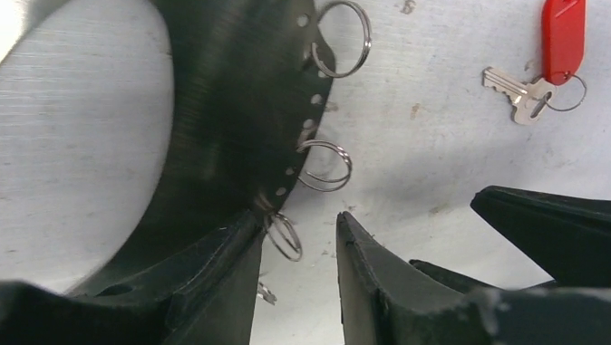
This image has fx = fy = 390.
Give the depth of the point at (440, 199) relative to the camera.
Approximately 202 mm.

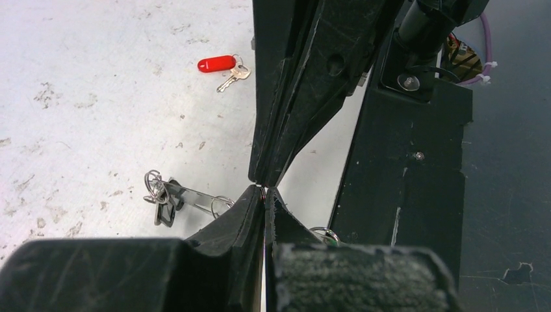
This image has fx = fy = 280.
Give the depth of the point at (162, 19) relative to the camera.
Approximately 388 mm.

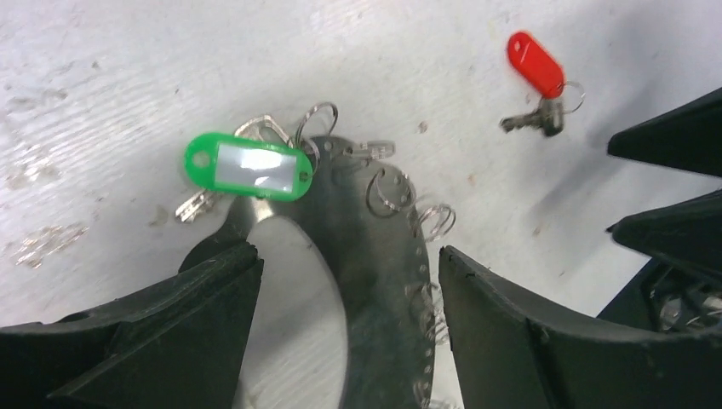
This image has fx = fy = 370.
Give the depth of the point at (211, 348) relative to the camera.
Approximately 102 mm.

